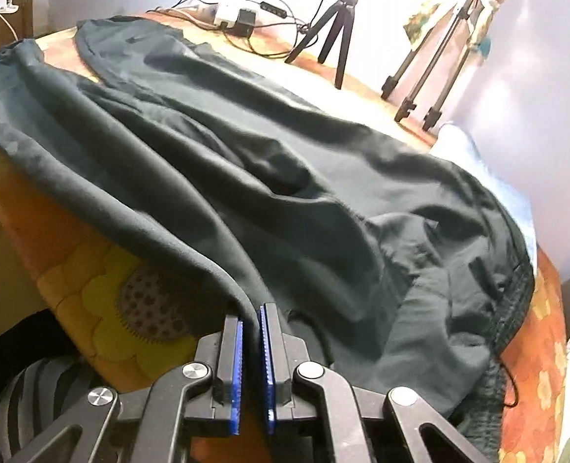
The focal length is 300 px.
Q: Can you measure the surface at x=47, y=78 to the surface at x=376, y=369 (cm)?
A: 45.6 cm.
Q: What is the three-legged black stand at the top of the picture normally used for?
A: It is normally used to hold a camera or similar device steady.
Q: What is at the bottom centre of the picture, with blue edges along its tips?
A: Your gripper's fingers
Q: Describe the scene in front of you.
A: A dark grey garment is spread across a table covered with an orange and yellow flower-patterned cloth, and your gripper is holding a fold of it. Behind it are black tripod legs, some cables and a pale wall.
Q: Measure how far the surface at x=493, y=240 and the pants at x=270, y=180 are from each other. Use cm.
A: 27.5 cm.
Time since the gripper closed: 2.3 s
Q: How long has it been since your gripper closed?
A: It has been 2.3 seconds since my gripper closed.
